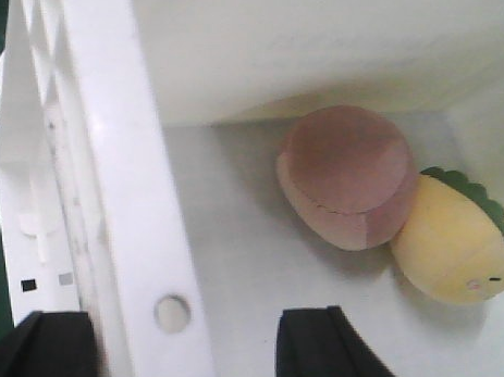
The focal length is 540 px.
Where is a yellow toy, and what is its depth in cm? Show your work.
Location: (456, 248)
Opposite edges: (436, 299), (484, 189)
Size in pixels = √((484 - 436)² + (299 - 189)²) = 120 px
Real size ≈ 7.2 cm
Distance from the camera = focal length · real size / size in pixels = 540 · 7.2 / 120 = 32.4 cm
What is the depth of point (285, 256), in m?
0.350
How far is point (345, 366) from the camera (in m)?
0.089
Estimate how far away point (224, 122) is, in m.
0.360
